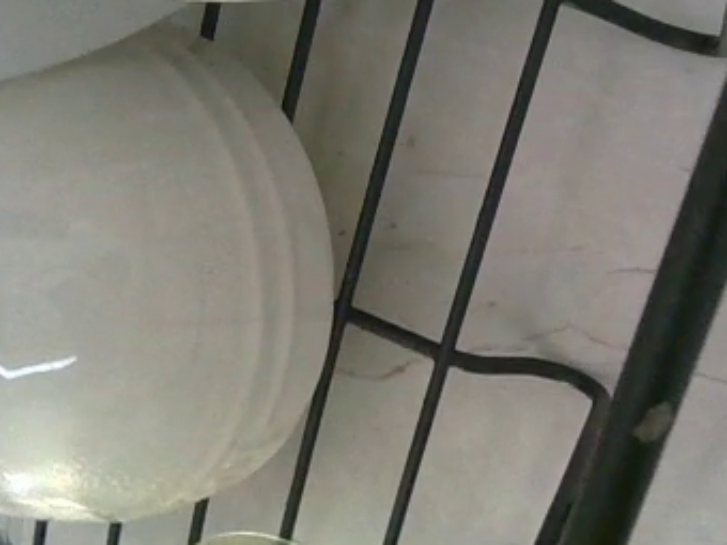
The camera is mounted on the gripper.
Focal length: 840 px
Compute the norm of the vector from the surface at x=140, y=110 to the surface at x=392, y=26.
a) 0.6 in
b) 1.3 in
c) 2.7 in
c
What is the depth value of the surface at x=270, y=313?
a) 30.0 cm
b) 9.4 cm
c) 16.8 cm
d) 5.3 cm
c
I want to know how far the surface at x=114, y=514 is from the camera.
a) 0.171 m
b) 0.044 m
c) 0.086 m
a
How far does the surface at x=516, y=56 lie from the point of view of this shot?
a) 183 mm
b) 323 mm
a
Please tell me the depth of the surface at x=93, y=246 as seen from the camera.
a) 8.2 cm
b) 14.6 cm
b
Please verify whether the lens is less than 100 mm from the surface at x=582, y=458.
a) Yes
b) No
b
